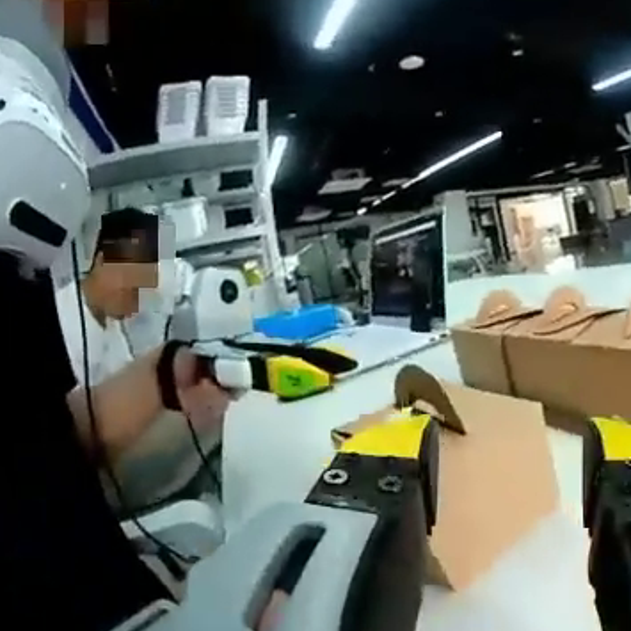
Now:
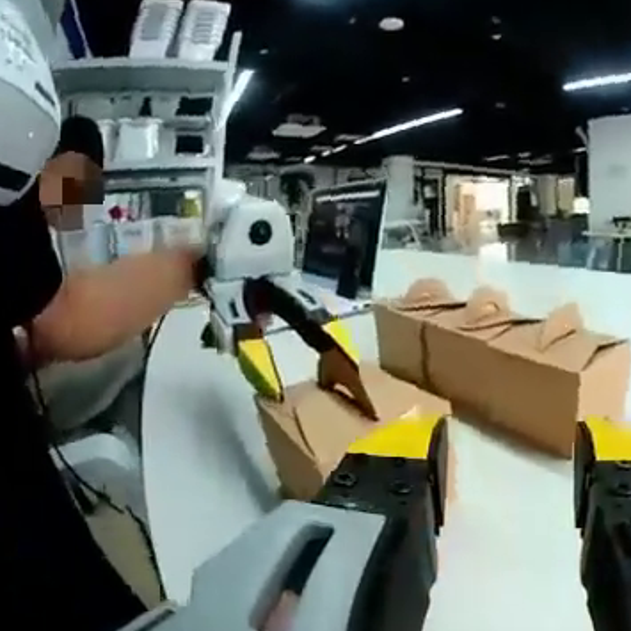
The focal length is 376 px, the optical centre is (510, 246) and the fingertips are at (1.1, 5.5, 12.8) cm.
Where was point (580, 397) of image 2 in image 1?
out of view
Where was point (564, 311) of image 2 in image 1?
out of view
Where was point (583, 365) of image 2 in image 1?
out of view
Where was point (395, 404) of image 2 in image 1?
[484, 418]
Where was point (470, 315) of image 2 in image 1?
[548, 318]
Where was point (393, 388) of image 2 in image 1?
[482, 403]
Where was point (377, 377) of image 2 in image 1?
[465, 397]
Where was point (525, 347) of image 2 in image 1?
[611, 337]
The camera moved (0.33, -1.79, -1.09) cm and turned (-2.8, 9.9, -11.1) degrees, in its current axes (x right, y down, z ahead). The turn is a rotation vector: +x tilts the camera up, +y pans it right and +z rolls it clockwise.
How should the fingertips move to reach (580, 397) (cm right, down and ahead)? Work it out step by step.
Match in image 1: out of view, so can't triangulate
Estimated depth ≈ 25.7 cm
Right of the camera ≈ 5.2 cm
Down from the camera ≈ 11.1 cm
Offset = (right, down, depth) - fingertips = (5.2, 11.1, 25.7) - (1.1, 5.5, 12.8) = (4.1, 5.6, 12.9) cm
Between the fingers? no
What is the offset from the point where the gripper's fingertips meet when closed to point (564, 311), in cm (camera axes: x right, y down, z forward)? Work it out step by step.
Match in image 1: out of view, so can't triangulate
Estimated depth ≈ 31.5 cm
Right of the camera ≈ 4.6 cm
Down from the camera ≈ 5.6 cm
Offset = (right, down, depth) - fingertips = (4.6, 5.6, 31.5) - (1.1, 5.5, 12.8) = (3.5, 0.1, 18.7) cm
Between the fingers? no
